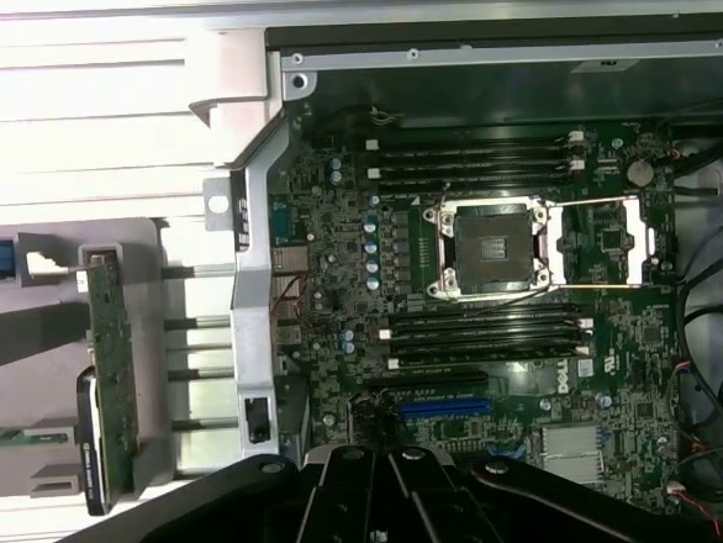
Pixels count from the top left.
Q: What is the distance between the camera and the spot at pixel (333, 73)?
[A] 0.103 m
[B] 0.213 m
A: [B] 0.213 m
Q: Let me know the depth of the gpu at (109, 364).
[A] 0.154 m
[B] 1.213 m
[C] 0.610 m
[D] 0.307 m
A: [D] 0.307 m
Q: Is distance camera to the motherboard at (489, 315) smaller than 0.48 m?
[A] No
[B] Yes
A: [B] Yes
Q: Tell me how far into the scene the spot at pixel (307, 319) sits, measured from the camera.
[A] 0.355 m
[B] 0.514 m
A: [A] 0.355 m
